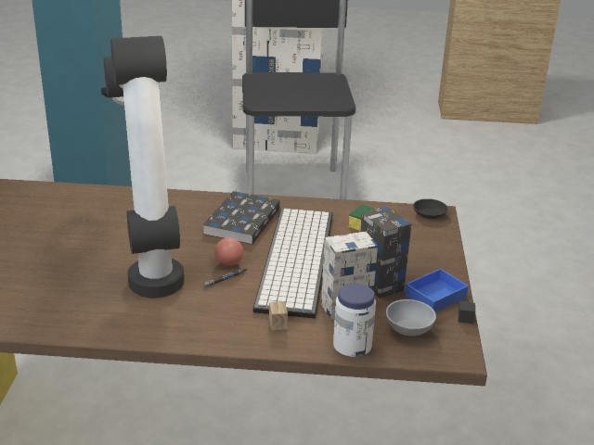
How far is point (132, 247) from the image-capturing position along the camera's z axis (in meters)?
1.75

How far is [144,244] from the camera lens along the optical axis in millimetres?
1756

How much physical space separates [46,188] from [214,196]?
43.6 cm

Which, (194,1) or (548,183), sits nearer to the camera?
(548,183)

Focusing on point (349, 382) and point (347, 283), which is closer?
point (347, 283)

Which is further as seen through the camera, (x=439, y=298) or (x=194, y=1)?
(x=194, y=1)

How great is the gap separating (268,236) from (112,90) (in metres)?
0.49

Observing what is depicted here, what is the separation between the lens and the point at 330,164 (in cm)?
386.1

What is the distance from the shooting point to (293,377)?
2.63 meters

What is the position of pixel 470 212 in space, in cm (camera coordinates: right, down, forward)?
(72.2, -4.1, 358.2)

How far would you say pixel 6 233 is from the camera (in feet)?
6.64

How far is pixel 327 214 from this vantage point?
211.7 centimetres

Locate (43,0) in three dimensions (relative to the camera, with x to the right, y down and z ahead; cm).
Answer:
(-76.1, -66.7, 257.7)

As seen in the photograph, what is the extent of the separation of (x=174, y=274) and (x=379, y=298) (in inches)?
17.35

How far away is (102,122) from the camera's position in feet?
9.07

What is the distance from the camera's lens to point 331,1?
11.474ft

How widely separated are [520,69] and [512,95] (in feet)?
0.46
